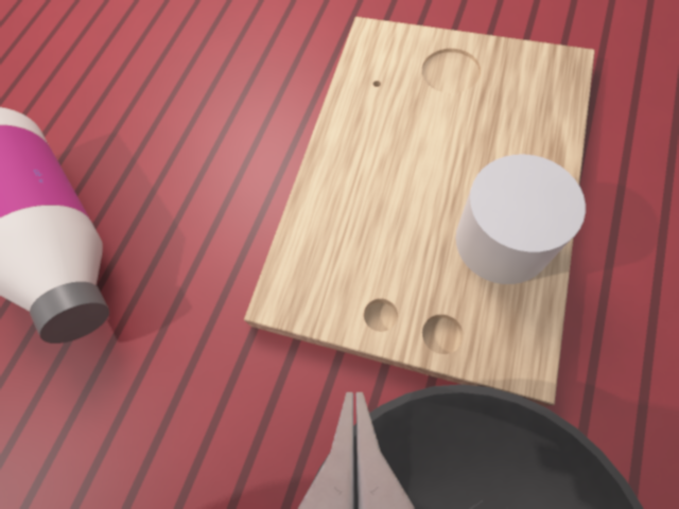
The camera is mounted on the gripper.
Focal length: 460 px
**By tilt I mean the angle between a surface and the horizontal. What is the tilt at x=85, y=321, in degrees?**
90°

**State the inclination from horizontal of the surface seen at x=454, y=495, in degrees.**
0°

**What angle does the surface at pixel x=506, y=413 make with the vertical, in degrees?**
22°

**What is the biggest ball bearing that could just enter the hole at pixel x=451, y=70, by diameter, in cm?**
3.4 cm

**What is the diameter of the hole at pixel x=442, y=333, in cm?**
1.9 cm

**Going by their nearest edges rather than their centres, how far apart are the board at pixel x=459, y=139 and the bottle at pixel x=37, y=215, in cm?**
6.5 cm

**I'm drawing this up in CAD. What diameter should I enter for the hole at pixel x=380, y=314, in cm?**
1.6 cm

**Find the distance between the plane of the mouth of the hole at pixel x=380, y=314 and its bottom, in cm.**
0.8 cm

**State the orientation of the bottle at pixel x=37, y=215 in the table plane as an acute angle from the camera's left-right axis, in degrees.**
54°

